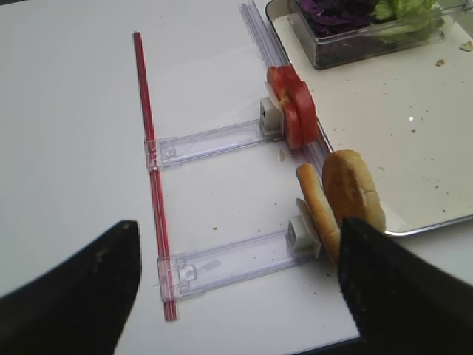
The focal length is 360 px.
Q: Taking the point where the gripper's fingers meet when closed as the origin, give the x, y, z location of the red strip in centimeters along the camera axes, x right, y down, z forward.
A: [-9.0, -1.1, 27.1]
